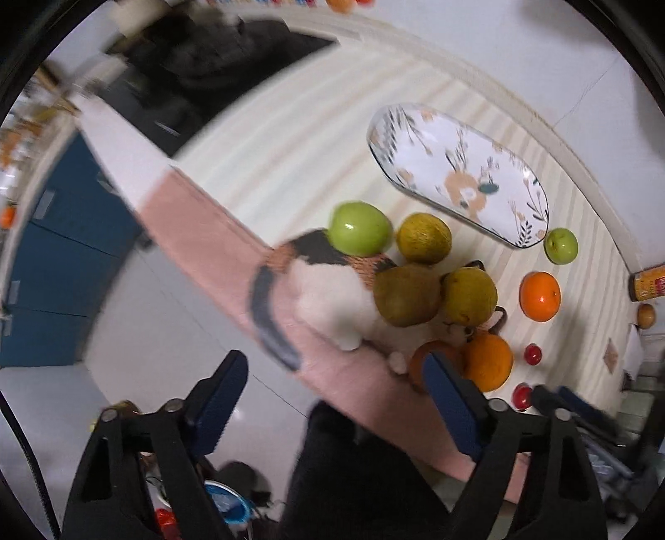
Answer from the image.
- Which is the more faraway one, the oval floral plate near (430, 154) or the green apple near (358, 231)?
- The oval floral plate, it's more distant.
- I'm curious how wide the green apple near (358, 231) is. Measure in millimeters.
- Around 66 mm, I'd say.
- Can you estimate how far the orange near (539, 289) is from the oval floral plate near (430, 154)? Measure in millimeters.
- Estimated: 233 mm.
- Along the viewing direction, how far away is the orange near (539, 289)? Measure in millimeters.
- 244 mm or so.
